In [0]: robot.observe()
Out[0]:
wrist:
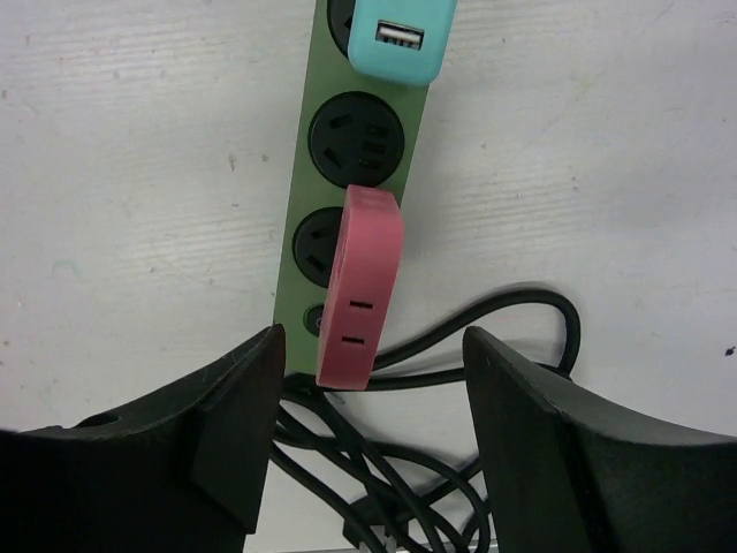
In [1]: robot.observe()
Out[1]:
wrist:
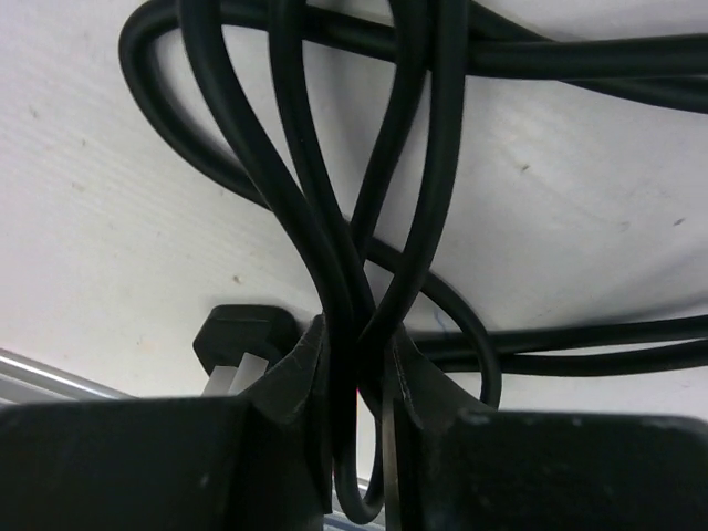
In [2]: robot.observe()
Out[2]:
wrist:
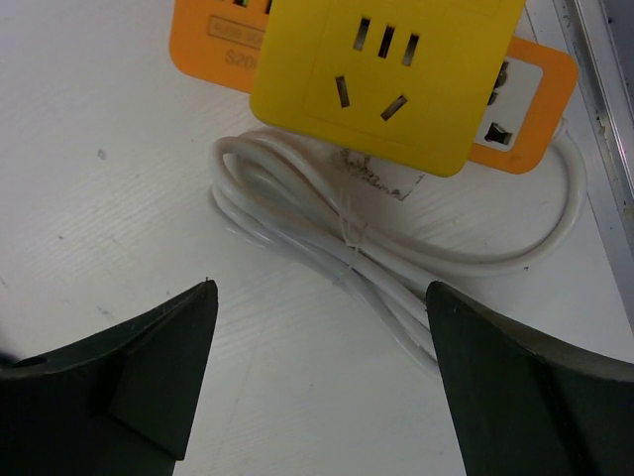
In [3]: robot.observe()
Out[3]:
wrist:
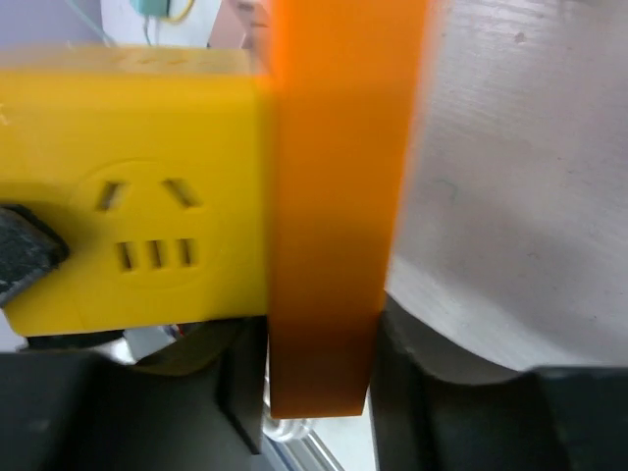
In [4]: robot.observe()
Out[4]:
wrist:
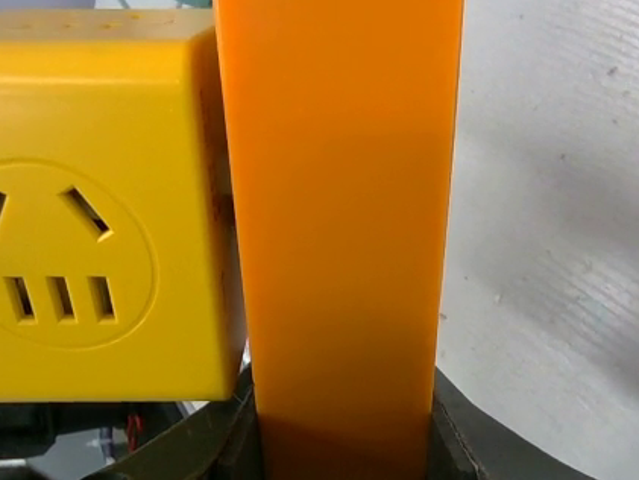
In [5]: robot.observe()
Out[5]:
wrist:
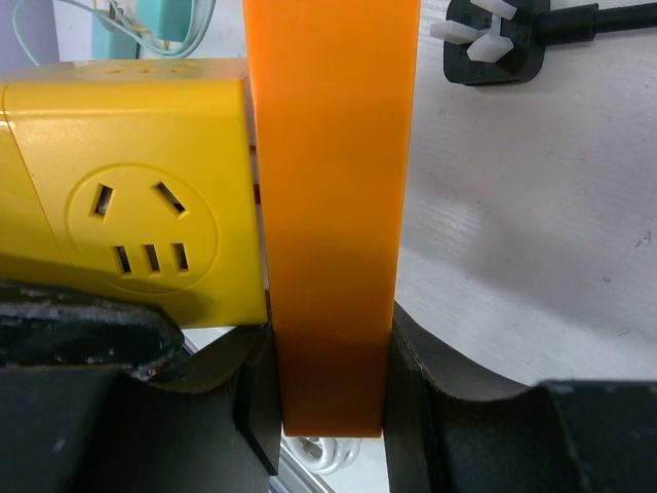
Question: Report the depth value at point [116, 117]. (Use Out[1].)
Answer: 11.9 centimetres

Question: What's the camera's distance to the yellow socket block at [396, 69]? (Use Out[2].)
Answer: 12.8 centimetres

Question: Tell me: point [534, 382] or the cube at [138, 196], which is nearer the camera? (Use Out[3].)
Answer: Point [534, 382]

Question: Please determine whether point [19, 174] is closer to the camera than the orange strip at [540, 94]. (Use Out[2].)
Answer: No

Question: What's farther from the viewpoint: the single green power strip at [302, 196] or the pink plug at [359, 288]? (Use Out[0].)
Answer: The single green power strip

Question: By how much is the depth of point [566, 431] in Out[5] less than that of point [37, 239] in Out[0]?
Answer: 19.0 centimetres

